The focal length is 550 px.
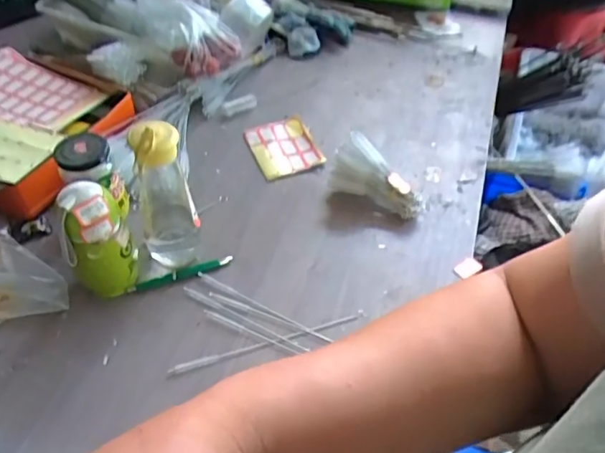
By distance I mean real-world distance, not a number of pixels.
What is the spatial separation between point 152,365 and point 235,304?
0.12m

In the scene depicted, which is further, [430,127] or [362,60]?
[362,60]

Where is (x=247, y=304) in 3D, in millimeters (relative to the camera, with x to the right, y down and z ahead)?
(-67, 95, 664)

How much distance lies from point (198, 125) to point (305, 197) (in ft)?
0.76

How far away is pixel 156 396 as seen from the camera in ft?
1.98

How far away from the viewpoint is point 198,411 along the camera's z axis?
230 millimetres

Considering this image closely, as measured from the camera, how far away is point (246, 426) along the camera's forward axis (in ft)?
0.76

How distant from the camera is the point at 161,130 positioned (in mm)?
576

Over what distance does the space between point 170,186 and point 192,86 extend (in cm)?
30.8

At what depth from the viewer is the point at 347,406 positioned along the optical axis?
0.25 metres

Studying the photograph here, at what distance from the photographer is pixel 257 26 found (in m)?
1.04

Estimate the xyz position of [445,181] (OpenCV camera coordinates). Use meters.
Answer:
(0.216, -0.068, 0.826)

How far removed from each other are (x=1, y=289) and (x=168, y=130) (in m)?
0.29

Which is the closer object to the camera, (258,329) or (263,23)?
(258,329)

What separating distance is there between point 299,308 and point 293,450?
41.7cm

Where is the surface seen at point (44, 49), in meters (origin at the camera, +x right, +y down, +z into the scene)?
(-0.481, -0.331, 1.019)

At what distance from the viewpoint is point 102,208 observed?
58.1 cm

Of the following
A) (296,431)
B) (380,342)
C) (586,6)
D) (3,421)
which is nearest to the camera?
(296,431)

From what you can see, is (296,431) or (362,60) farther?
(362,60)

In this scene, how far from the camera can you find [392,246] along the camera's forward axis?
0.74 m

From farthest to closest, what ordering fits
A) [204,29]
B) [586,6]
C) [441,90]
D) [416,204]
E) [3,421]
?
[586,6] → [441,90] → [204,29] → [416,204] → [3,421]

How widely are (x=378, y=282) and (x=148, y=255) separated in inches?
11.76

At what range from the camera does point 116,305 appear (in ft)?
2.17
